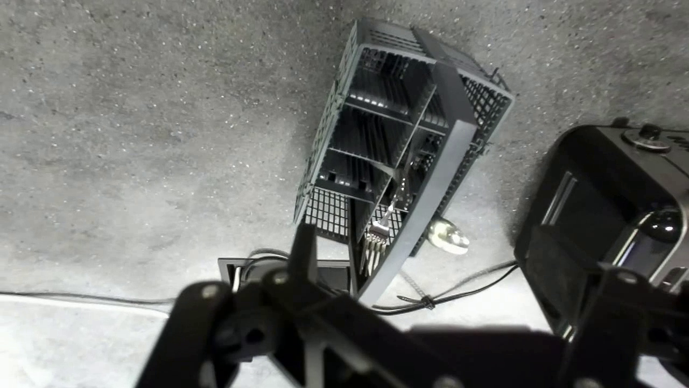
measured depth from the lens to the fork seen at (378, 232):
41 centimetres
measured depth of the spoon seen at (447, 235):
43 centimetres
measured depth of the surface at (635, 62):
46 centimetres
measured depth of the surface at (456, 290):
70 centimetres
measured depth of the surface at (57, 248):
61 centimetres
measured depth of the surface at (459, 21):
43 centimetres
